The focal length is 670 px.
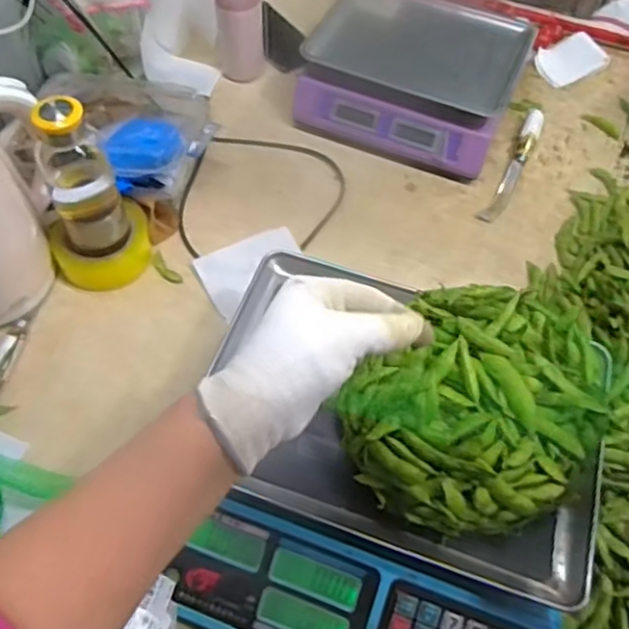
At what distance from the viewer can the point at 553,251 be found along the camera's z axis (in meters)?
0.828

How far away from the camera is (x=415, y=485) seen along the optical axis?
486 millimetres

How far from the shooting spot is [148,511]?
0.328 metres

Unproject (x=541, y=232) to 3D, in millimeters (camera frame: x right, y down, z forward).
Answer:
(287, -105, 846)

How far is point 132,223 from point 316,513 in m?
0.403

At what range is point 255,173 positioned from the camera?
889 mm

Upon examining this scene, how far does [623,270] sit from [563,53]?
43.3cm

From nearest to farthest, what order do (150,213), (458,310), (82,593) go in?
(82,593) < (458,310) < (150,213)

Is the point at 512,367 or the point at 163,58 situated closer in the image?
the point at 512,367

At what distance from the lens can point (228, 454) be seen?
1.136ft

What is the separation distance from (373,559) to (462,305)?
21.3cm

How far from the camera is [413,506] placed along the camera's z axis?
50.5cm

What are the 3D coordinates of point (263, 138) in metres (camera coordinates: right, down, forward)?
(-0.072, -0.248, 0.918)

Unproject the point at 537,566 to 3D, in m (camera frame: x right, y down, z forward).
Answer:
(0.169, 0.189, 0.528)

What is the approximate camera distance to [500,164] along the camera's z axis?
0.908m

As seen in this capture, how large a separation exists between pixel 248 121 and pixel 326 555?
0.610 metres

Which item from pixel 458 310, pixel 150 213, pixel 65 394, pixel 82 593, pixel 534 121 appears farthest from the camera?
pixel 534 121

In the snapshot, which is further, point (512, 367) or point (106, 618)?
point (512, 367)

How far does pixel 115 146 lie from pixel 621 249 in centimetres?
60.3

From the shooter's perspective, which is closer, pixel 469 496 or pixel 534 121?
pixel 469 496

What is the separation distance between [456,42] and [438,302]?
0.446 metres

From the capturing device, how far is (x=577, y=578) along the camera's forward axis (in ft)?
1.704

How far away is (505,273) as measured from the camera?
0.812 metres
